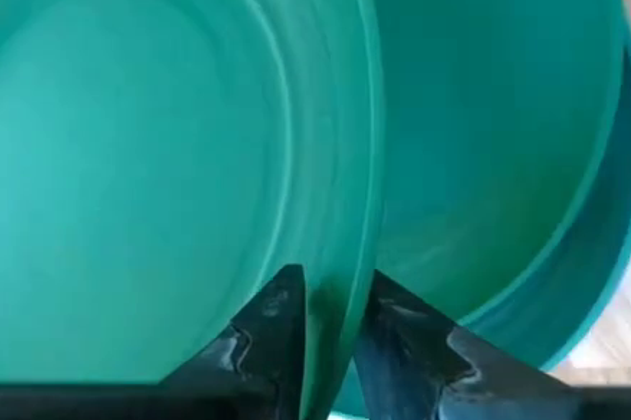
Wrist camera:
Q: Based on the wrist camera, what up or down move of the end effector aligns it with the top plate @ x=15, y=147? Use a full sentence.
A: The up/down offset of the top plate @ x=15, y=147 from the tool axis, in the gripper frame, is 1.2 cm up.
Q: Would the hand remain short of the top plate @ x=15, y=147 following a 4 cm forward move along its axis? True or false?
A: True.
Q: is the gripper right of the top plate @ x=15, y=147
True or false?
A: True.
